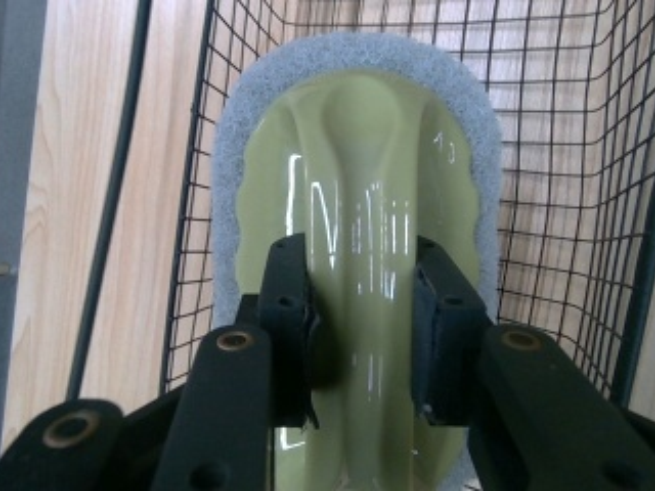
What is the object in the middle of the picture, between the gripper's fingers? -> It is a scrub brush with a shiny green plastic handle and a grey sponge base.
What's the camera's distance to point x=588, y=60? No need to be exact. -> The camera is 19 cm from point x=588, y=60.
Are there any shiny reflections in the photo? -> Yes, bright white reflections of light show on the glossy green plastic.
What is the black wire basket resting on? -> The basket is resting on a light wood-grain surface.
